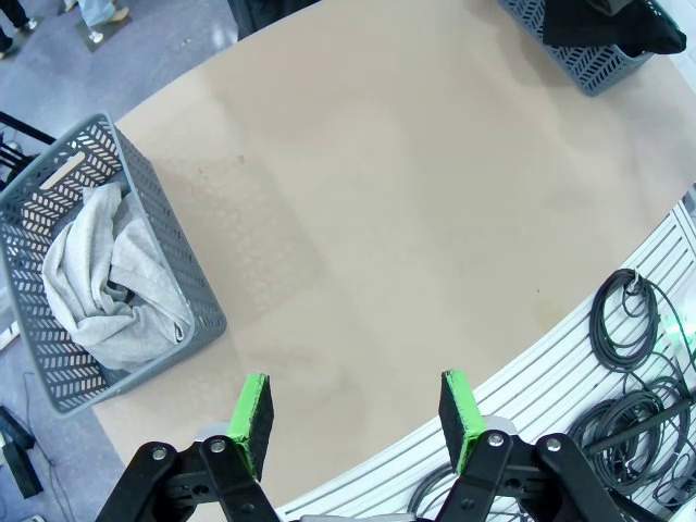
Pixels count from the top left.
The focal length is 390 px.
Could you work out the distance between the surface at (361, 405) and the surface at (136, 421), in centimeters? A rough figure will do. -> Close to 31 centimeters.
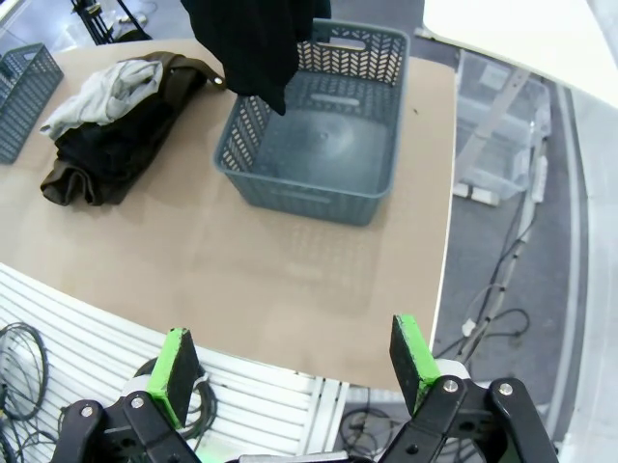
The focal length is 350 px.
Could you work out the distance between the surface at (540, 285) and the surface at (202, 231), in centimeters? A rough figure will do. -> Close to 144 centimeters.
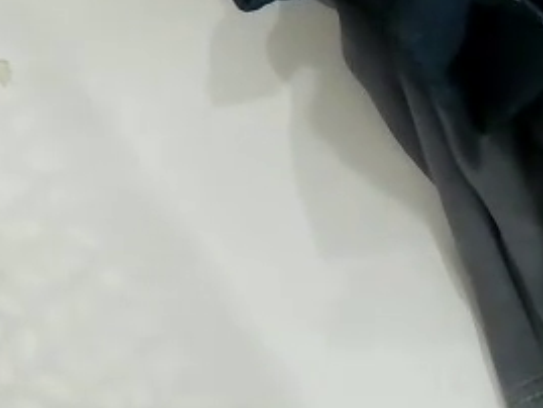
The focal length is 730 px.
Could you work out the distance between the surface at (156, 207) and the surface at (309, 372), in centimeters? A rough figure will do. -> Close to 8 centimeters.
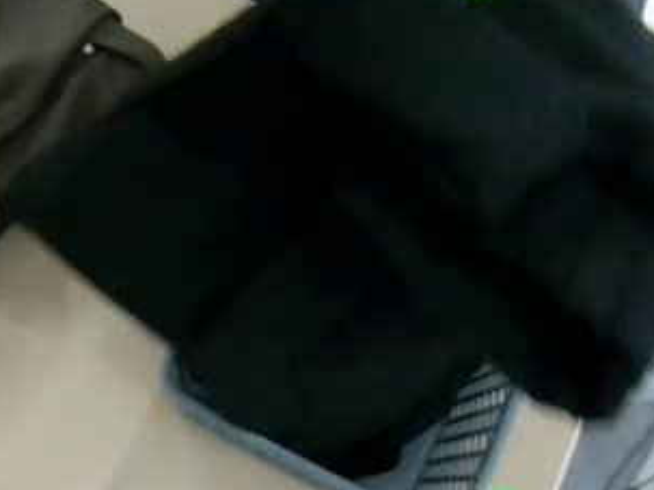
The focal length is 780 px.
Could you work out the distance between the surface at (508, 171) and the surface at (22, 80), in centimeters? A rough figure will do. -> Close to 51 centimeters.
